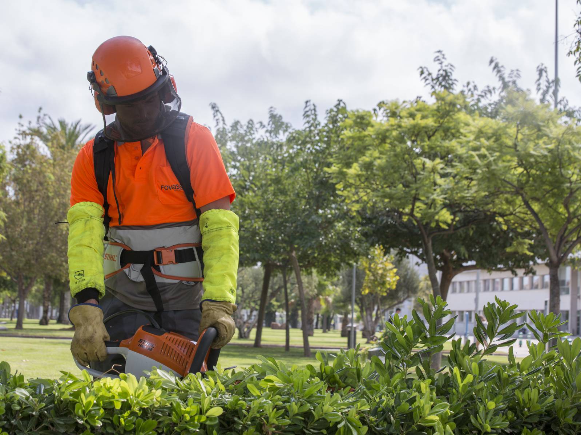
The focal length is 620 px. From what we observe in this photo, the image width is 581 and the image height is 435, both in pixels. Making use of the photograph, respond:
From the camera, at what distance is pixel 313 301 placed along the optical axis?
57.9 m

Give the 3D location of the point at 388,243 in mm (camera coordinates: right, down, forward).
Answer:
(3695, 1003, 23344)

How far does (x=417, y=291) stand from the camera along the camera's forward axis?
4823 cm

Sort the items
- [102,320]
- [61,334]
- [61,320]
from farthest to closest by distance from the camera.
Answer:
[61,320] → [61,334] → [102,320]

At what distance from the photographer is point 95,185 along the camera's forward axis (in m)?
2.94

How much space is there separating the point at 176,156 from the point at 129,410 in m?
1.56

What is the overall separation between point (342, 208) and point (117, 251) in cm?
1747

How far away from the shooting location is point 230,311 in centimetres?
256

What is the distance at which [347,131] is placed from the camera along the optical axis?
59.4 feet

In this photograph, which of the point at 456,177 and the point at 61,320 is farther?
the point at 61,320

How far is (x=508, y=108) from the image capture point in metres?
14.5

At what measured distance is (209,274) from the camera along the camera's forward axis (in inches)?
103

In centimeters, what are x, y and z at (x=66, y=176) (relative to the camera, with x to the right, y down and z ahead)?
(-1153, -211, 3152)

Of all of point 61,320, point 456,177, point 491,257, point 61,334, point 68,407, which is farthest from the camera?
point 61,320

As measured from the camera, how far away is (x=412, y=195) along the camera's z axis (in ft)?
51.4

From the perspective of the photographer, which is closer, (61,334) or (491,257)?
(491,257)

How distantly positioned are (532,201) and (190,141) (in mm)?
14760

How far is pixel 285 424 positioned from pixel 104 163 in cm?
183

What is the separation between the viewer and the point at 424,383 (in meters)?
1.73

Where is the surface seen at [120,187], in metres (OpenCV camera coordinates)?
(-0.81, -0.14, 2.92)

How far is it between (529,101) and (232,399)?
14.3 meters

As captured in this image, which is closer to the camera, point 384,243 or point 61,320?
point 384,243

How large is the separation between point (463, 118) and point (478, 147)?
1733 millimetres
